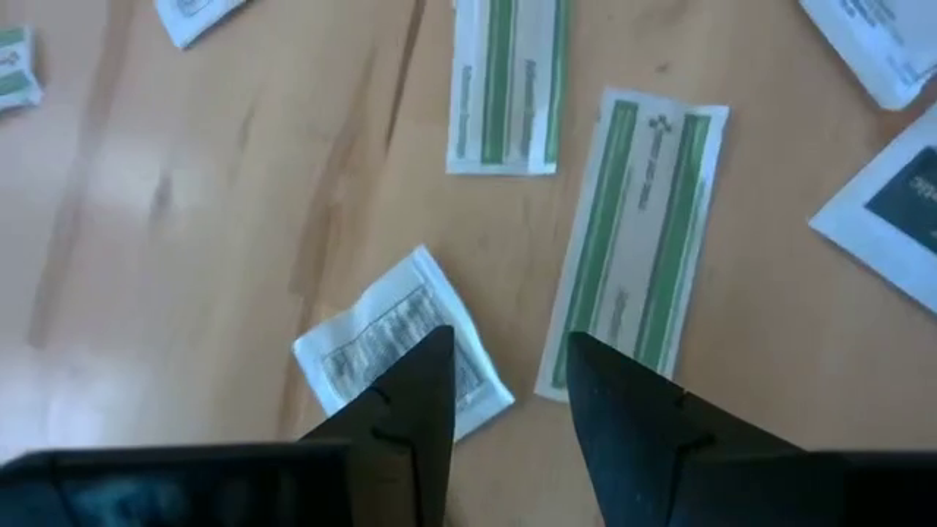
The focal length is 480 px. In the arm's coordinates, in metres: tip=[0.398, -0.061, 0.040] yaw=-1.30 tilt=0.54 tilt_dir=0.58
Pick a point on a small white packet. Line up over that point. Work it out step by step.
Small white packet: pixel (384, 341)
Spot straight below the gripper: (526, 349)
Offset right in the picture ≈ -0.044 m
Offset up in the picture ≈ 0.002 m
Picture right, in the arm's axes = (cos(yaw), sin(yaw)) = (cos(-1.30), sin(-1.30)) = (0.267, -0.964)
Picture up, in the arm's axes = (-sin(yaw), cos(yaw)) = (0.964, 0.267)
Move = offset right × picture right + offset up × picture up = -0.044 × (0.267, -0.964) + 0.002 × (0.964, 0.267) = (-0.010, 0.043) m
Goal = tip + move = (0.398, -0.061) + (-0.010, 0.043) = (0.388, -0.018) m
Length of the move = √((-0.010)² + 0.043²) = 0.044 m
Lined up before moving (within 0.02 m)? 0.044 ≥ 0.02, so no
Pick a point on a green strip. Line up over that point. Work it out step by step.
Green strip: pixel (636, 240)
Spot straight below the gripper: (526, 349)
Offset right in the picture ≈ 0.032 m
Offset up in the picture ≈ 0.029 m
Picture right, in the arm's axes = (cos(yaw), sin(yaw)) = (cos(-1.30), sin(-1.30)) = (0.267, -0.964)
Picture up, in the arm's axes = (-sin(yaw), cos(yaw)) = (0.964, 0.267)
Move = offset right × picture right + offset up × picture up = 0.032 × (0.267, -0.964) + 0.029 × (0.964, 0.267) = (0.037, -0.023) m
Goal = tip + move = (0.398, -0.061) + (0.037, -0.023) = (0.435, -0.084) m
Length of the move = √(0.037² + (-0.023)²) = 0.044 m
Lined up before moving (within 0.02 m)? 0.044 ≥ 0.02, so no
